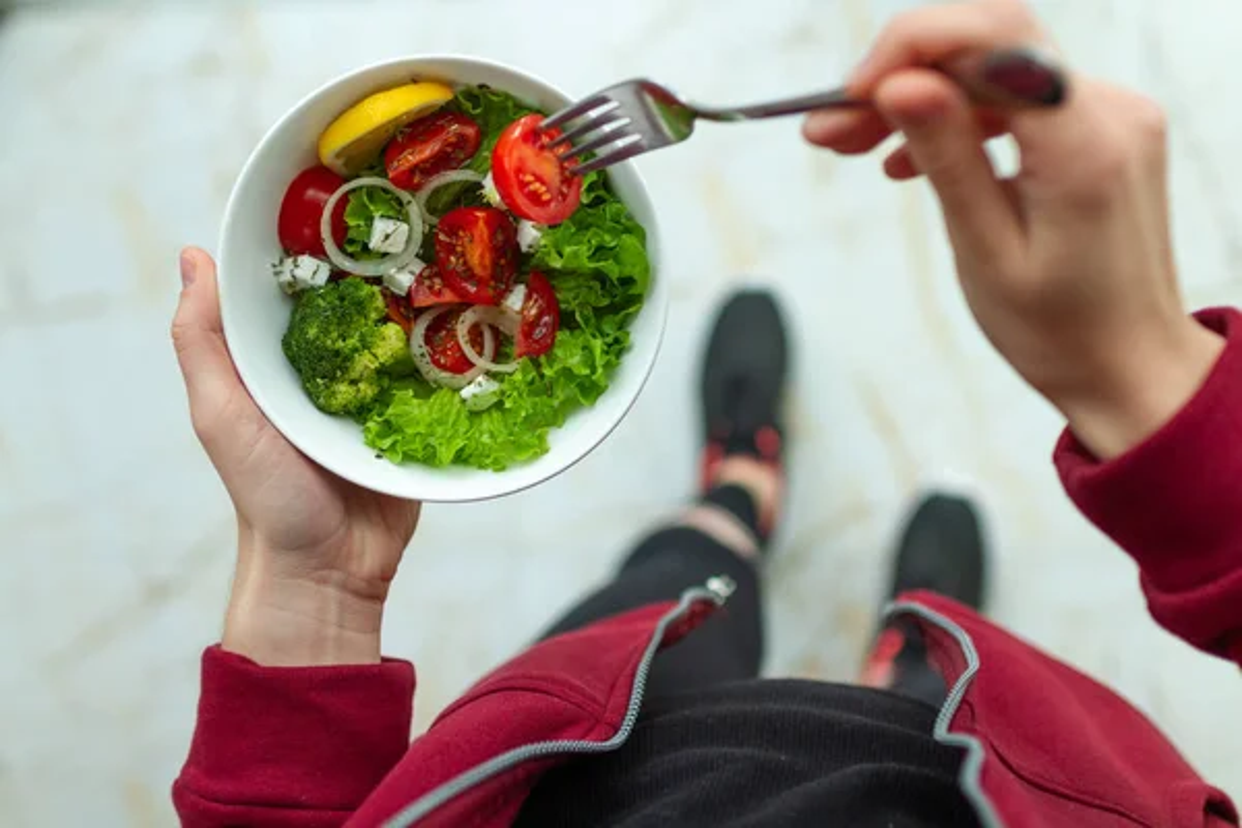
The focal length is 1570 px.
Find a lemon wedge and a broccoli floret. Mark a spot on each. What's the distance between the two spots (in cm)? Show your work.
Lemon wedge: at (377, 125), depth ≈ 57.6 cm
Broccoli floret: at (344, 346), depth ≈ 60.0 cm
Gap across the image ≈ 8.2 cm
Depth gap = 60.0 − 57.6 = 2.4 cm
Straight-line distance = √(gap across the image² + depth gap²) = √(8.2² + 2.4²) = 8.5 cm
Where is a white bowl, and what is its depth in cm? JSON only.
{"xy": [274, 309], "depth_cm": 60.7}
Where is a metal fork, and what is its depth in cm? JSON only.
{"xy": [675, 119], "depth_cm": 53.0}
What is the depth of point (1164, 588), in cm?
53.9
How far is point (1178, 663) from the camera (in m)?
0.910
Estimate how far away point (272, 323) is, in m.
0.606
